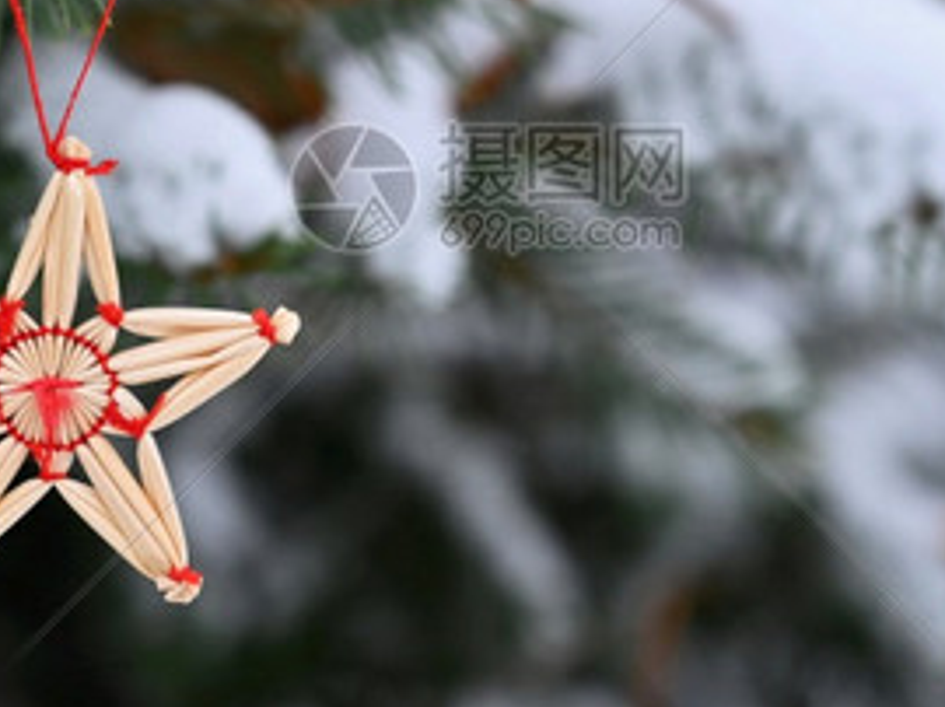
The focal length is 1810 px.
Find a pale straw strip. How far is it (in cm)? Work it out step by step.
Position in the image: (99, 253)
Edges: (89, 180), (110, 348)
Span in the image = √((110 - 89)² + (348 - 180)²) = 169 px
Physical span ≈ 2.3 cm
Distance from the camera = focal length · physical span / span in the image = 1810 · 2.3 / 169 = 24.6 cm
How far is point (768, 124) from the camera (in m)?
0.325
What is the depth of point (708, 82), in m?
0.335
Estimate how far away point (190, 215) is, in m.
0.270
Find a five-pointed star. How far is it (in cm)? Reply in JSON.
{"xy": [54, 393], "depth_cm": 24.5}
